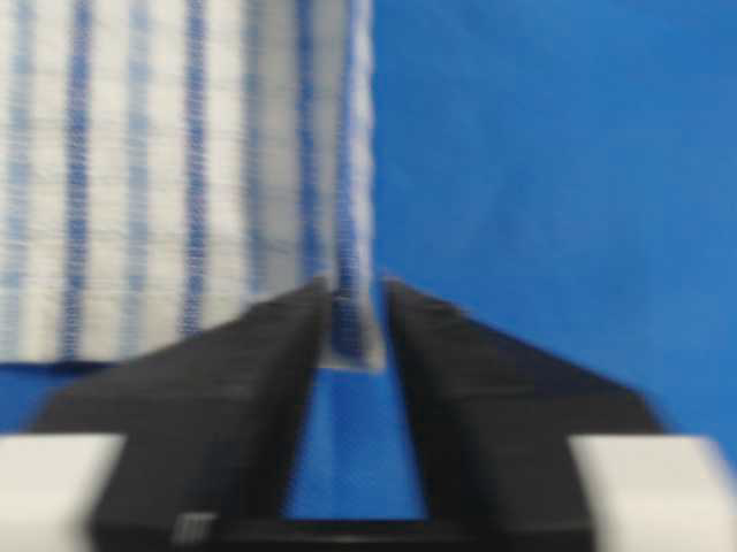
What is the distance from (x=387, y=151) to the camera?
0.687 feet

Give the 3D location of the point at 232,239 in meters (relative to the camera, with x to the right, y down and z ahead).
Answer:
(-0.033, -0.008, 0.194)

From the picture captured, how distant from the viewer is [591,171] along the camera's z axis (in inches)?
9.04

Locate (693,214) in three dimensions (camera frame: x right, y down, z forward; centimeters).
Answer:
(11.1, -1.9, 24.0)

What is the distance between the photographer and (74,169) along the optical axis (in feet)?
0.605

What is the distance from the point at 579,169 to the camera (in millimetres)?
228

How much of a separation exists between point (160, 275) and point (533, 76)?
129 millimetres

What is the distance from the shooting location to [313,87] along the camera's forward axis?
20.6 centimetres

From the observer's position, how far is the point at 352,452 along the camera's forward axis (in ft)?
0.646

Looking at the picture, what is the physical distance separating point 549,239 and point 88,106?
0.446ft

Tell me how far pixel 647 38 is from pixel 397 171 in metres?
0.105

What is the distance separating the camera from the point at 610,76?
0.238m

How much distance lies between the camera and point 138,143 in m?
0.190

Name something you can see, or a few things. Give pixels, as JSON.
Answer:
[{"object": "hem", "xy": [354, 332]}]

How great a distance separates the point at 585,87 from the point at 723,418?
11.5cm
